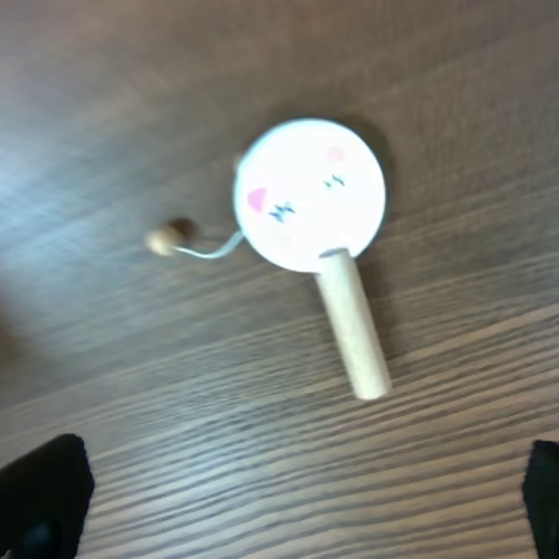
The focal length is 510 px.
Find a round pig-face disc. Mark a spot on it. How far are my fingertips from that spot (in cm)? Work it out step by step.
Where the fingertips would meet: pixel (304, 462), depth ≈ 9.5 cm
Round pig-face disc: pixel (308, 179), depth ≈ 16.6 cm
Forward = object depth − fingertip depth = 16.6 − 9.5 = 7.1 cm
Right of the fingertips ≈ 0.1 cm
Down from the fingertips ≈ -6.7 cm
Total distance = √(forward² + right² + down²) = √(7.1² + 0.1² + (-6.7)²) = 9.8 cm
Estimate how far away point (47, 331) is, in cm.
21.4
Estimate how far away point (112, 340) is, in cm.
21.1
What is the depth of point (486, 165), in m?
0.172
